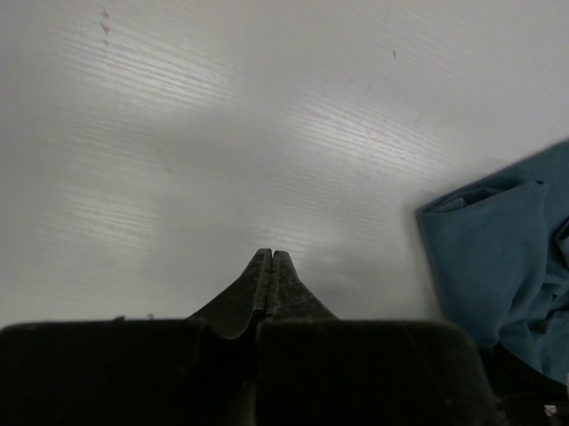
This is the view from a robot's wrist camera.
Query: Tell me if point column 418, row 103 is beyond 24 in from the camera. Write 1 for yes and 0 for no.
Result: 0
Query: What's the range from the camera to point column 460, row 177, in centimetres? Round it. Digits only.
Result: 27
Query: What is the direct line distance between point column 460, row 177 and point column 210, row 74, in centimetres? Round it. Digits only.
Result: 20
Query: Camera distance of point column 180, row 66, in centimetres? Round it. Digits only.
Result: 21
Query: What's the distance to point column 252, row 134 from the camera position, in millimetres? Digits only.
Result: 229
